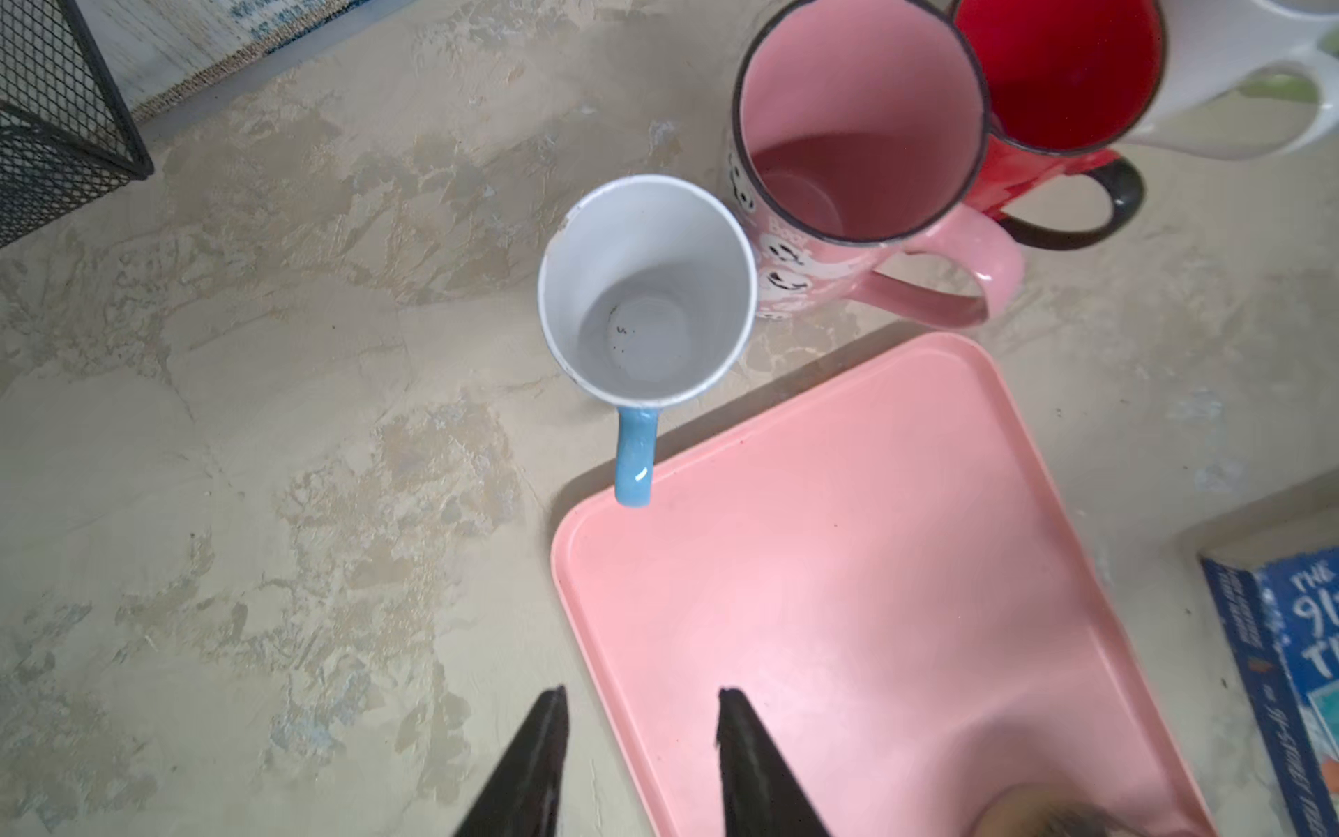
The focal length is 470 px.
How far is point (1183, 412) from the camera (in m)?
0.265
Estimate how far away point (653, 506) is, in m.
0.269
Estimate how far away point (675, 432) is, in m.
0.274
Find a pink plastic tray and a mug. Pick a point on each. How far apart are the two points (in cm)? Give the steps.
Pink plastic tray: pixel (853, 568), depth ≈ 26.4 cm
Mug: pixel (634, 303), depth ≈ 27.5 cm
Offset across the image ≈ 18.8 cm
Depth offset = 27.5 − 26.4 = 1.1 cm
Total distance = √(offset across the image² + depth offset²) = √(18.8² + 1.1²) = 18.8 cm
